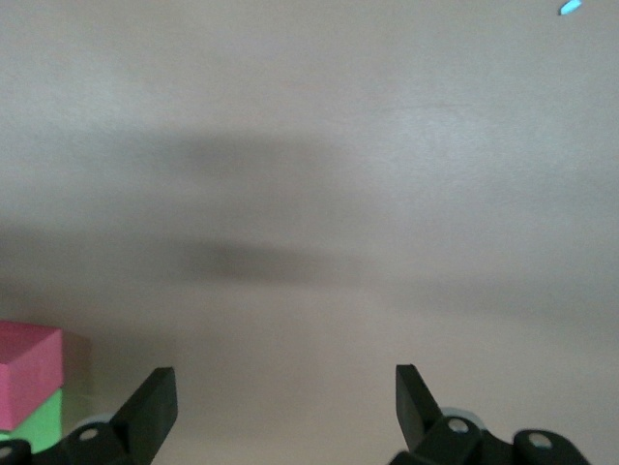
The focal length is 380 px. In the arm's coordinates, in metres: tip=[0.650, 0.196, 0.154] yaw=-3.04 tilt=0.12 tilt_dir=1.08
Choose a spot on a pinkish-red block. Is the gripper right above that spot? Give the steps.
Pinkish-red block: pixel (31, 348)
Where the gripper would land: (309, 265)
Gap right in the image ≈ -0.232 m
Gap up in the image ≈ -0.063 m
Image right, in the arm's axes = (cos(yaw), sin(yaw)) = (cos(-3.04), sin(-3.04)) = (-0.995, -0.101)
Image up, in the arm's axes = (-sin(yaw), cos(yaw)) = (0.101, -0.995)
Move = gap right × image right + gap up × image up = -0.232 × (-0.995, -0.101) + (-0.063) × (0.101, -0.995) = (0.224, 0.086) m
Target = tip + move = (0.650, 0.196) + (0.224, 0.086) = (0.874, 0.282) m
Distance to move = √(0.224² + 0.086²) = 0.240 m
Lined up (within 0.02 m)? 0.240 ≥ 0.02, so no
